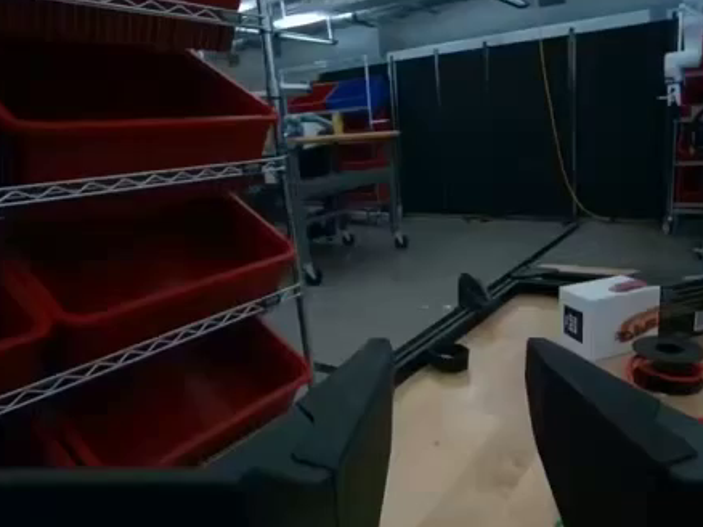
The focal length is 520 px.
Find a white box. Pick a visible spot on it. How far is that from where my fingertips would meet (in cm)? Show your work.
Where the fingertips would meet: pixel (467, 362), depth: about 11.0 cm
White box: pixel (610, 312), depth: about 55.6 cm
Ahead = object depth - fingertip depth = 55.6 - 11.0 = 44.6 cm
Right of the fingertips: about 19.5 cm
Down from the fingertips: about 2.5 cm
Distance = sqrt(ahead^2 + right^2 + down^2) = sqrt(44.6^2 + 19.5^2 + 2.5^2) = 48.7 cm
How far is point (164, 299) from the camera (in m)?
1.02
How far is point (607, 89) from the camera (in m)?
4.13
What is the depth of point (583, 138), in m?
4.29
